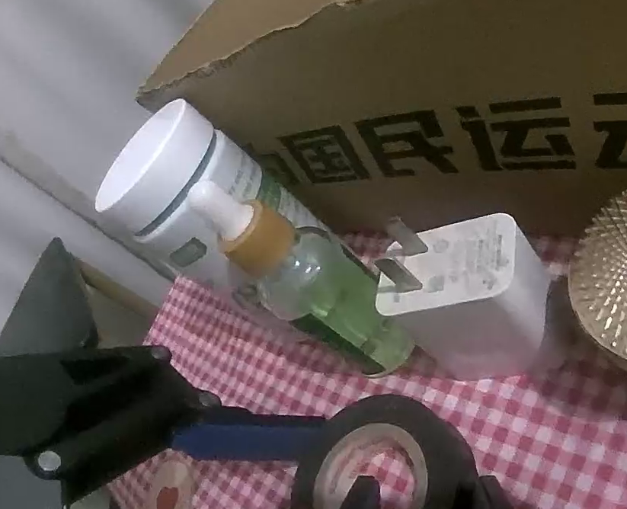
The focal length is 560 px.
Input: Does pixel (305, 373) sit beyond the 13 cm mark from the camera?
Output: yes
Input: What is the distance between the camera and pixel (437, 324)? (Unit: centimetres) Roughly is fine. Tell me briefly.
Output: Pixel (437, 324) has a depth from the camera of 16 cm.
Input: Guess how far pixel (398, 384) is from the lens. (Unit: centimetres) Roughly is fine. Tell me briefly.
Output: From where the picture was taken, pixel (398, 384) is about 20 cm away.
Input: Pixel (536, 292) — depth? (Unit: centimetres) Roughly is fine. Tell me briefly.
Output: Pixel (536, 292) appears at a camera distance of 15 cm.
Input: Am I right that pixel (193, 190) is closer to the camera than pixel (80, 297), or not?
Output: yes
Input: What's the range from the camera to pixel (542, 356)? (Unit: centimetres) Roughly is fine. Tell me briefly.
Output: Pixel (542, 356) sits 16 cm from the camera.
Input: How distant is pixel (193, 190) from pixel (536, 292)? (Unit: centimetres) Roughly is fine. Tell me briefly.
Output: Measured in 3D, the distance from pixel (536, 292) to pixel (193, 190) is 10 cm.
